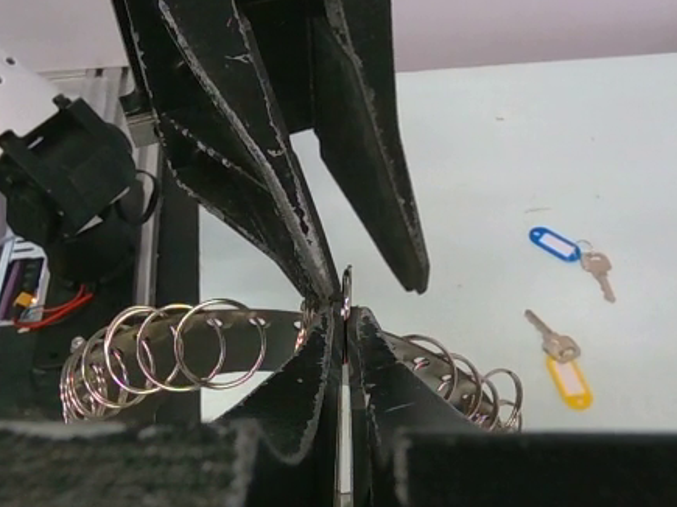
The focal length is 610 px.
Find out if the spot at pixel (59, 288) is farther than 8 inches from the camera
yep
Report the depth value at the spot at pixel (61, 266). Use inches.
About 18.8 inches from the camera.
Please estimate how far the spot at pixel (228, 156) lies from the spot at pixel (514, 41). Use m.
0.697 metres or so.
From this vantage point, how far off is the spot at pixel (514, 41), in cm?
That's 76.9 centimetres.
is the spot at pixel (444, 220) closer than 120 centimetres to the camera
yep
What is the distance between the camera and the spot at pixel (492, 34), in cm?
The spot at pixel (492, 34) sits about 75.7 centimetres away.
